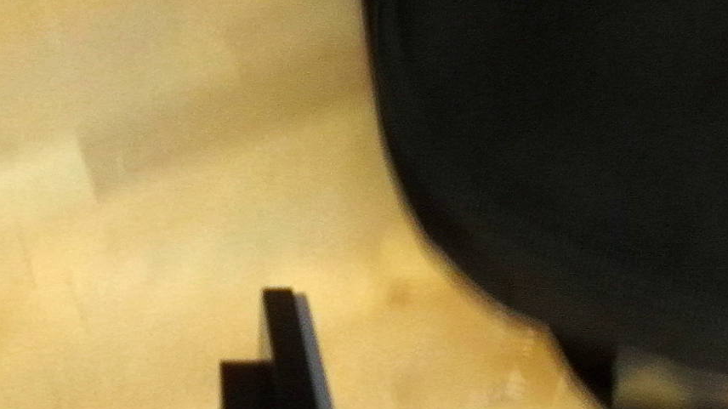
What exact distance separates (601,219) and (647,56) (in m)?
0.050

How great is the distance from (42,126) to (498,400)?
0.212 meters

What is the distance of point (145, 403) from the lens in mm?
333

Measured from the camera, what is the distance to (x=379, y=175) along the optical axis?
366 millimetres

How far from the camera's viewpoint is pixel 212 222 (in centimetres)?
35.5

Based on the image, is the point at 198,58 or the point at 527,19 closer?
the point at 527,19

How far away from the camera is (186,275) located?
34.7 cm

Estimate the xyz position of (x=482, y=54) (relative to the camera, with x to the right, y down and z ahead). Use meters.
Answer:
(0.034, -0.044, 0.281)

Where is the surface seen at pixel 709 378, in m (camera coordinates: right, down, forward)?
(0.098, 0.051, 0.282)

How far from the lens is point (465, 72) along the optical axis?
280 millimetres

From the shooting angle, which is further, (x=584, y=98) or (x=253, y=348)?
(x=253, y=348)

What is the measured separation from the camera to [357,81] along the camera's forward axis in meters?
0.376

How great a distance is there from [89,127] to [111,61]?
31 mm

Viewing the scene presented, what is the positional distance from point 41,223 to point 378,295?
138 millimetres

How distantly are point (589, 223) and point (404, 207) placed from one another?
0.106 metres

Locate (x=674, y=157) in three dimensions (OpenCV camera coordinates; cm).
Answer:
(8.4, -1.2, 27.2)

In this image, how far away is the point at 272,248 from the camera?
354mm

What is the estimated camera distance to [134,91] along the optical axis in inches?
14.42

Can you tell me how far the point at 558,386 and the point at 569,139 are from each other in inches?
4.56

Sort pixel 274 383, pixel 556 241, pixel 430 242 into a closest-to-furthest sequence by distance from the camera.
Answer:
pixel 274 383, pixel 556 241, pixel 430 242

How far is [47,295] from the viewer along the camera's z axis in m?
0.340

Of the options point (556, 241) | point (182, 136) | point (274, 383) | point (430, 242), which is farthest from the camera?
point (182, 136)

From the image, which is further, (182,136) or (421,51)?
(182,136)
